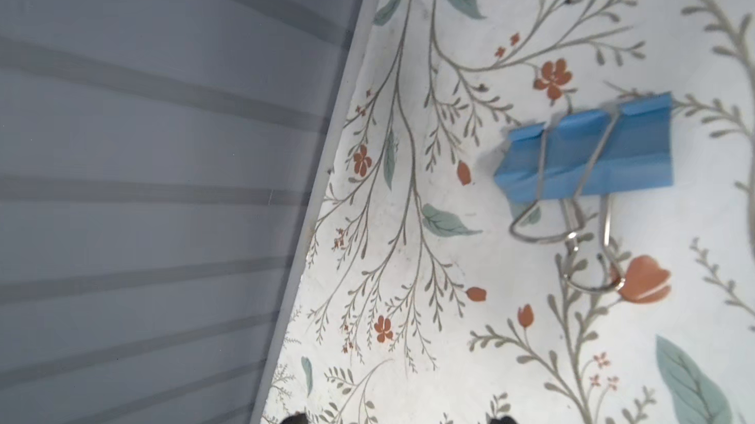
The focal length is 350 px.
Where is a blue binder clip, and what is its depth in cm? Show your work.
Location: (599, 152)
Edges: (577, 113), (617, 289)
Size in pixels = sqrt((617 - 577)^2 + (289 - 113)^2) = 180 px
Physical size ≈ 5.8 cm
Depth = focal length * physical size / size in pixels = 350 * 5.8 / 180 = 11.3 cm
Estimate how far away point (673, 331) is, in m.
0.109
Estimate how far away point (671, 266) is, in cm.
10.9
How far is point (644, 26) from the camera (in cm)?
11.0
